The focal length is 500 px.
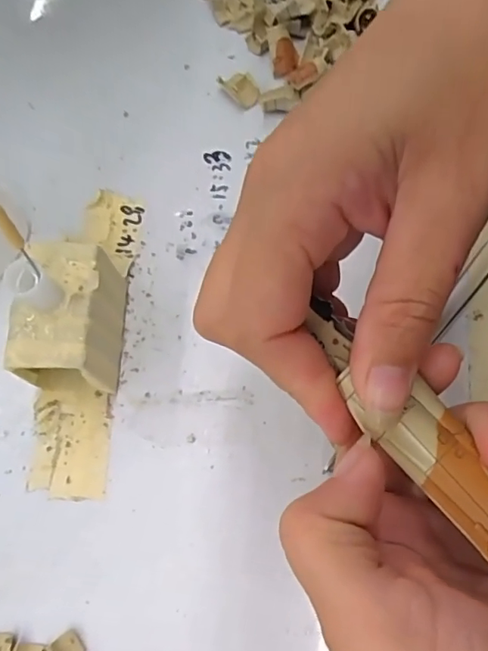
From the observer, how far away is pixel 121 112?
0.286 meters

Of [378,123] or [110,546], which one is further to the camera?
[110,546]

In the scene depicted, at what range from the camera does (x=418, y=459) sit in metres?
0.123

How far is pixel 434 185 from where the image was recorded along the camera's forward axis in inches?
4.44

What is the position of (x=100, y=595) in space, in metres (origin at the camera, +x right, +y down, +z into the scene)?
(-0.055, 0.104, 0.186)

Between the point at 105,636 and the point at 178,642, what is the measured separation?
0.090ft

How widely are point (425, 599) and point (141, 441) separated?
0.144 meters

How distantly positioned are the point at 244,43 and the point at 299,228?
209 millimetres

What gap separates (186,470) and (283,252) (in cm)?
11.7

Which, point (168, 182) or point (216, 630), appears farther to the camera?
point (168, 182)

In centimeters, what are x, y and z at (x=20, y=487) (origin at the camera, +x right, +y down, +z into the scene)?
(-8.9, 6.8, 21.0)

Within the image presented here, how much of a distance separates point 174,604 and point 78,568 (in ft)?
0.133

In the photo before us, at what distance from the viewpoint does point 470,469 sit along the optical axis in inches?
4.75

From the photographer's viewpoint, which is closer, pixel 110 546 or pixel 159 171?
pixel 110 546

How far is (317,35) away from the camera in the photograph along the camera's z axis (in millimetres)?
282

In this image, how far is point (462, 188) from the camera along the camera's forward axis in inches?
4.43

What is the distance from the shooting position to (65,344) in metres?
0.199

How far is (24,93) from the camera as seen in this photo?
29.8 cm

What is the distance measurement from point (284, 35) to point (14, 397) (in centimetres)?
21.1

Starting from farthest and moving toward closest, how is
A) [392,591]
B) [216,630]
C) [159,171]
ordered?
[159,171] → [216,630] → [392,591]

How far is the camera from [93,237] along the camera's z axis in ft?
0.842

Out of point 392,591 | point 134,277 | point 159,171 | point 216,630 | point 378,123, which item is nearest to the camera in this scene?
point 392,591

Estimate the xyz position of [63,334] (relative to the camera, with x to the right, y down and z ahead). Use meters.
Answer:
(-0.065, 0.006, 0.201)
